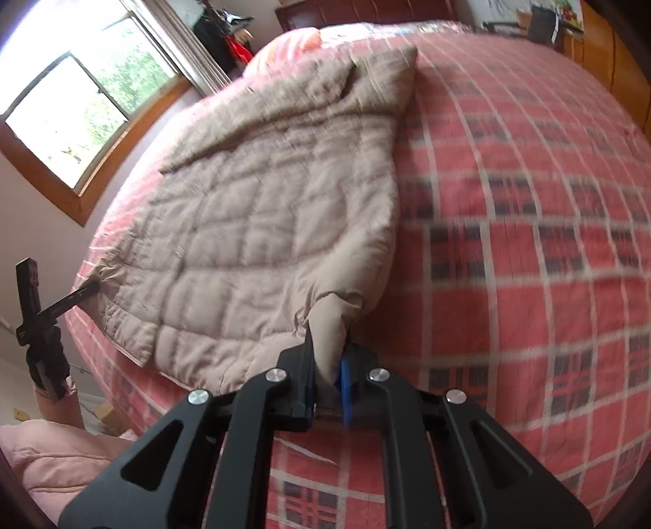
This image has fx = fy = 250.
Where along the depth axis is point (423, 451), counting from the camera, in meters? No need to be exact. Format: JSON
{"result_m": 0.04}
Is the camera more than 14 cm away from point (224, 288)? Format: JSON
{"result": true}
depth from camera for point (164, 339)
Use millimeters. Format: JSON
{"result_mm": 223}
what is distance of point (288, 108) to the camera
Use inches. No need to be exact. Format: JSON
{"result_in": 12}
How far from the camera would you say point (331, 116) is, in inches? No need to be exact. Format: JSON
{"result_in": 11}
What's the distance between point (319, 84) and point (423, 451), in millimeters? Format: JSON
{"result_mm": 393}
